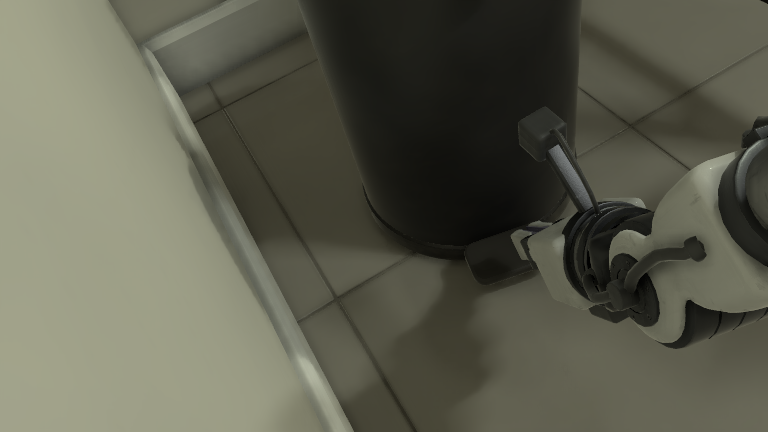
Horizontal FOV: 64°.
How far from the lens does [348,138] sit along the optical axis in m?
0.613

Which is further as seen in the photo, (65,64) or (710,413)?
(710,413)

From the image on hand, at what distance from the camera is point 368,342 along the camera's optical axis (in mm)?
625

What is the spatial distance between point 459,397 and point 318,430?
6.90 inches

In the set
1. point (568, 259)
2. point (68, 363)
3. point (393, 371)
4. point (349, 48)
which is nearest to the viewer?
point (68, 363)

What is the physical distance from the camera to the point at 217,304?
0.321m

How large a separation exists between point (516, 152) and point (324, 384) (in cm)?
26.7

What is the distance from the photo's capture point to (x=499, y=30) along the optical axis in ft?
1.450

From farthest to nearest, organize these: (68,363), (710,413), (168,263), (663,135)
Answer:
1. (663,135)
2. (710,413)
3. (168,263)
4. (68,363)

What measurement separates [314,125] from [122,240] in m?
0.654

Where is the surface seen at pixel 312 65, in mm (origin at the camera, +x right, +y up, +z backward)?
(-109, 230, -933)

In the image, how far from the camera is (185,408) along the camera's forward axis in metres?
0.172

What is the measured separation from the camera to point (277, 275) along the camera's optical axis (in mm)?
702

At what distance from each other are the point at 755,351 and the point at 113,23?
0.737 meters

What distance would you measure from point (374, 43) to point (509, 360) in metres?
0.321

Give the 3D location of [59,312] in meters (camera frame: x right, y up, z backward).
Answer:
(-0.067, -0.020, -0.127)

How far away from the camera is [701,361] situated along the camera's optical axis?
0.544m

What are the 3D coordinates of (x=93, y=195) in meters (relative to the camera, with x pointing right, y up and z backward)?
(-0.097, 0.007, -0.203)

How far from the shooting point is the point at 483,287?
2.087ft

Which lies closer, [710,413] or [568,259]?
[568,259]

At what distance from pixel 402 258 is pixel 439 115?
225 mm

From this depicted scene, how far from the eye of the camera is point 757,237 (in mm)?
228

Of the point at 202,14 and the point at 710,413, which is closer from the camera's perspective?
the point at 710,413
